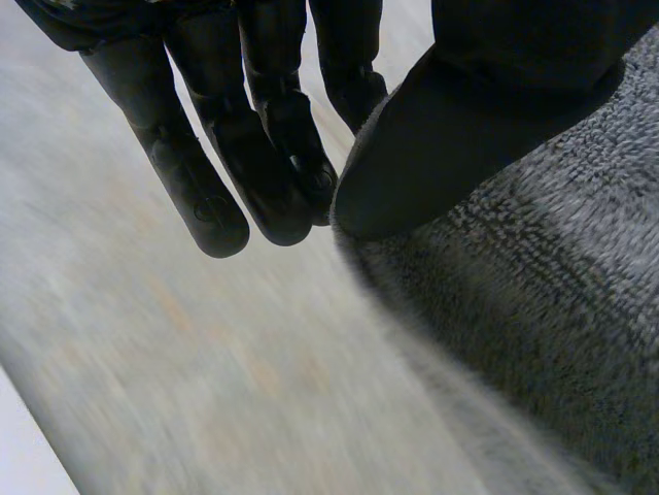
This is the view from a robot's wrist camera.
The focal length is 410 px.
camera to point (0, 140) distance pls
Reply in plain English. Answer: 624 mm from the camera.
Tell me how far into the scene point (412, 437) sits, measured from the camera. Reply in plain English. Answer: Somewhere near 518 mm.
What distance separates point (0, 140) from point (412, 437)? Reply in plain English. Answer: They're about 751 mm apart.
